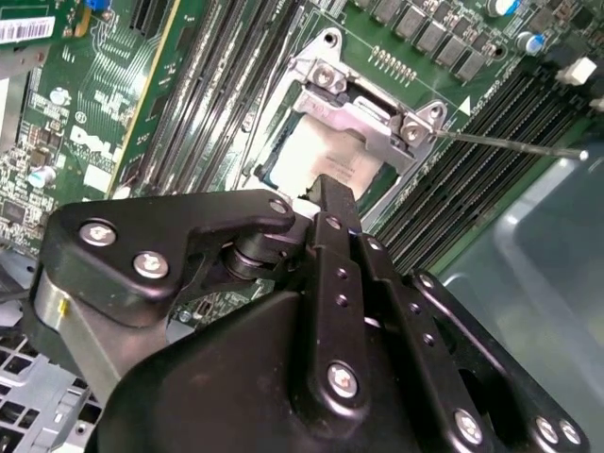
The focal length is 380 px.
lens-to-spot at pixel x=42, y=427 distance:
22 cm
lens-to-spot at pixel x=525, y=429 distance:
8 cm
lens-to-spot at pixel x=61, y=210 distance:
7 cm
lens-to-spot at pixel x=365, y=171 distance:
17 cm
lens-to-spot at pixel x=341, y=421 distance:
6 cm
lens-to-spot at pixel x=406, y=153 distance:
17 cm
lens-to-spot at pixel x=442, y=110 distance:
17 cm
